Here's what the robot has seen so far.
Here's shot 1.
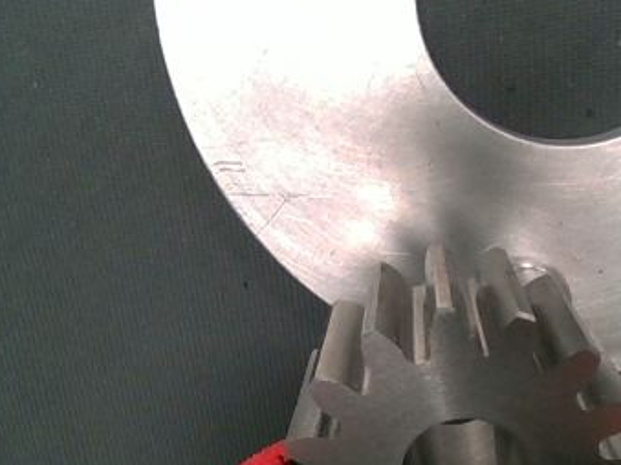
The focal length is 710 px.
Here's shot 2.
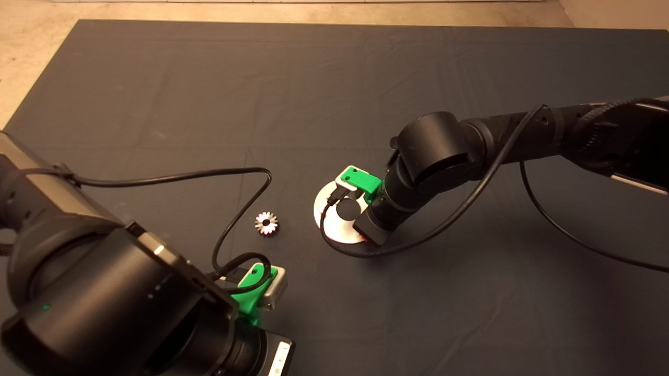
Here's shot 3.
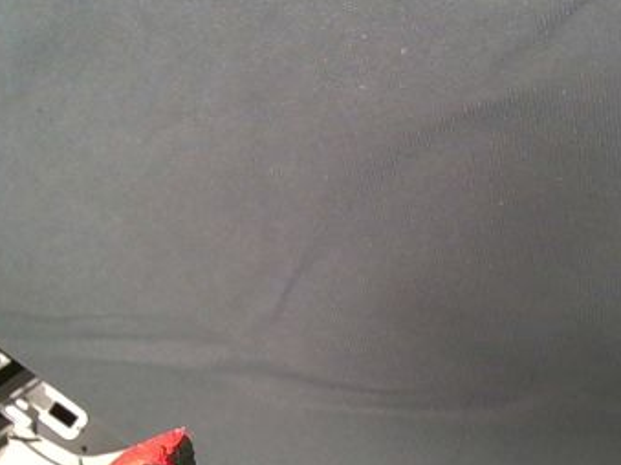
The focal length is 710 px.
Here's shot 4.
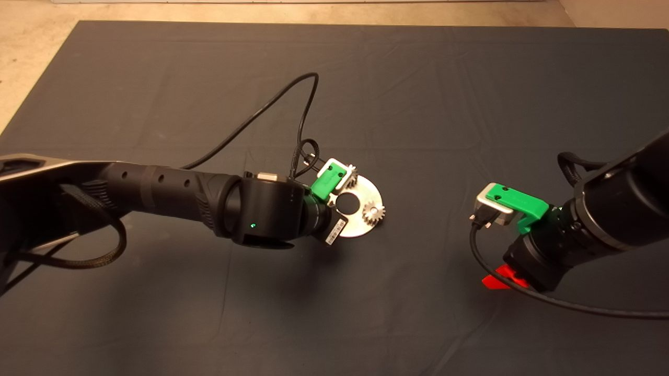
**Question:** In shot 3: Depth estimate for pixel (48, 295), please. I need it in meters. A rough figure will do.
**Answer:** Approximately 0.24 m.

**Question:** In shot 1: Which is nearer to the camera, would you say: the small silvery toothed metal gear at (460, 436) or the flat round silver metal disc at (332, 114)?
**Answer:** Should be the small silvery toothed metal gear.

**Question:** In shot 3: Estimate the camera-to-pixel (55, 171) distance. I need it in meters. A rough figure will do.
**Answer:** It's 0.23 m away.

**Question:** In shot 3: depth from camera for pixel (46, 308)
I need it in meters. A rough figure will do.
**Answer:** Depth: 0.24 m.

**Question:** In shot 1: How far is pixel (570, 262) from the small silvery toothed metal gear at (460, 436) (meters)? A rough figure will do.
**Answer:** They're about 0.05 m apart.

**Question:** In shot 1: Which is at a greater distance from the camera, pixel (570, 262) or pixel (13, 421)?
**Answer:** Pixel (13, 421) is further away.

